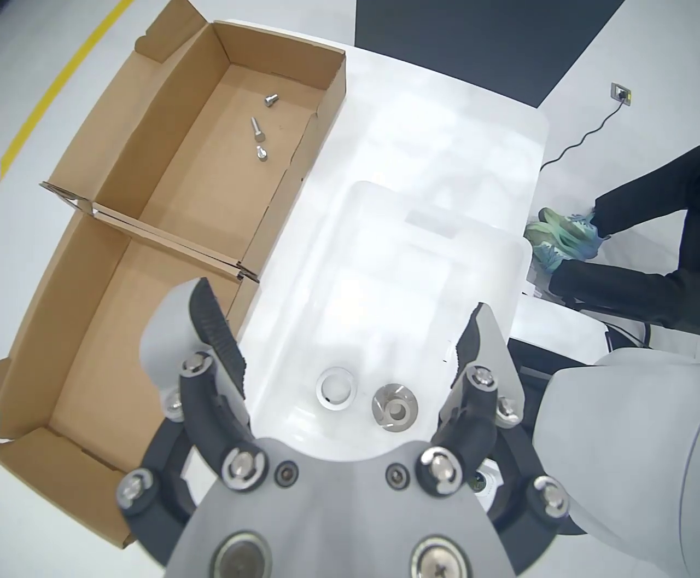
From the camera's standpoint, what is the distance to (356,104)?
394 mm

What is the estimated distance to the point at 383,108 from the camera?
39.3 cm

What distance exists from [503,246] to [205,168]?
0.429 metres

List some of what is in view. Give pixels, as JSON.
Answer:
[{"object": "white ring", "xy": [337, 388]}]

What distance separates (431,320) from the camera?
0.342m

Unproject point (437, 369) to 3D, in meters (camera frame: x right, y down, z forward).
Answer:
(0.123, 0.098, 0.331)

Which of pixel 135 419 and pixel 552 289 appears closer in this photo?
pixel 135 419

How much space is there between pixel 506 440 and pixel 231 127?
48.3 cm

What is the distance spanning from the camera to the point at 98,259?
336 mm

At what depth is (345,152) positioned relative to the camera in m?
0.382

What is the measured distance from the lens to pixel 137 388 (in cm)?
33.2

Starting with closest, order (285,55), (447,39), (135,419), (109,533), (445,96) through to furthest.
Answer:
(109,533)
(135,419)
(285,55)
(445,96)
(447,39)

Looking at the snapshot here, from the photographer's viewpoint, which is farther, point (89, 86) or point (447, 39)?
point (89, 86)

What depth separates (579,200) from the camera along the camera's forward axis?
114.9cm

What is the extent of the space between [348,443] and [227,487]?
0.301 m

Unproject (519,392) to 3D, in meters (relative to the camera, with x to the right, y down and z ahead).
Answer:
(0.057, 0.032, 0.081)

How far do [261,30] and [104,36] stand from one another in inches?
78.25

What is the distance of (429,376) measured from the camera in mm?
329
